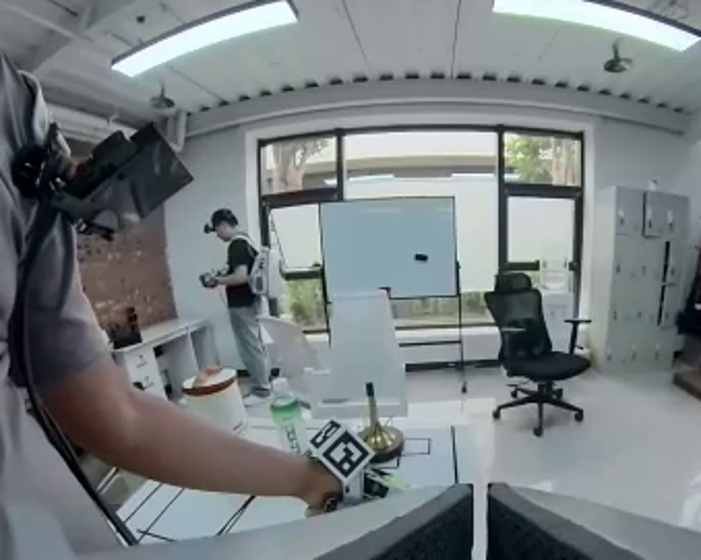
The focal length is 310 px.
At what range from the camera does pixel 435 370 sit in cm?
301.3

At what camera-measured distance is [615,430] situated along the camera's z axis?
1.40m

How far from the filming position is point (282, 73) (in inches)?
111.55

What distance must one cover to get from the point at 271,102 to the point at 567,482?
4.04 meters

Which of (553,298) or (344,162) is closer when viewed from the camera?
(553,298)

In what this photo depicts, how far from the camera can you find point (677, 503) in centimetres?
70.4

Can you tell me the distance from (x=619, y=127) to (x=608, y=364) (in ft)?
8.52

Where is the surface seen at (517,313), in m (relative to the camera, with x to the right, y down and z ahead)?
(1.291, 0.235, 2.205)

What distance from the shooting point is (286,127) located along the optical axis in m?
3.45

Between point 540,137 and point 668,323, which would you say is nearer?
point 668,323

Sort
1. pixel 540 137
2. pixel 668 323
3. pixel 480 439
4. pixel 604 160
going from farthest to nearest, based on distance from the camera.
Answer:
pixel 540 137, pixel 604 160, pixel 668 323, pixel 480 439

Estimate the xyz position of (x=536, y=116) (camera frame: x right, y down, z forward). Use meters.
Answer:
(1.724, -1.766, 2.703)

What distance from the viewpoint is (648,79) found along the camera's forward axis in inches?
71.57

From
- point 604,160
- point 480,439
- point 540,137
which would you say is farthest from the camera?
point 540,137

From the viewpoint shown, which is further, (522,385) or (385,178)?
(385,178)

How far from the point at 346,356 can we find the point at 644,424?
7.316ft

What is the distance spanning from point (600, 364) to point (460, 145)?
2.72m

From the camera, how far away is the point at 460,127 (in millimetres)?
3128

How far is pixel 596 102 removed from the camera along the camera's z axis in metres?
2.37

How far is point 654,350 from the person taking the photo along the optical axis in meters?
2.01

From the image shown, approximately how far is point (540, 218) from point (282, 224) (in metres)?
2.87

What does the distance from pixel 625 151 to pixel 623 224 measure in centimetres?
106.0

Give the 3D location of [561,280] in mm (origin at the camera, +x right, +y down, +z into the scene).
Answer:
(1840, -60, 2370)
